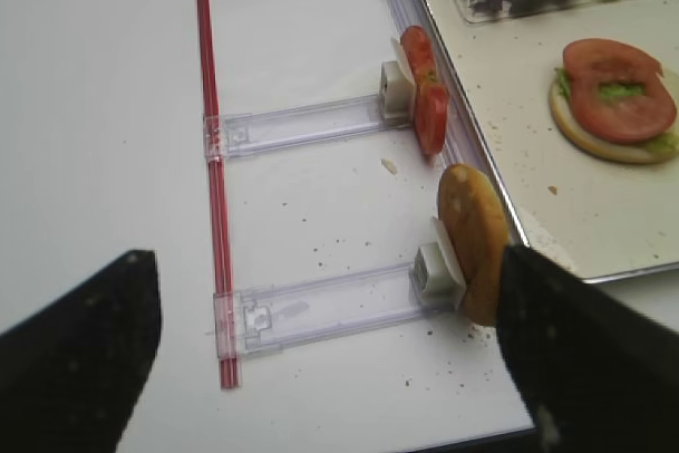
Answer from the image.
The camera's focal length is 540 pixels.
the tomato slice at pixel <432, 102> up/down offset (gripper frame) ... Down 2.3 cm.
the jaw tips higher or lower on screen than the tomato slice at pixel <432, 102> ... Lower.
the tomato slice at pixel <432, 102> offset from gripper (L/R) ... Right 6.9 cm.
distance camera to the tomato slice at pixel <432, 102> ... 34.9 cm.
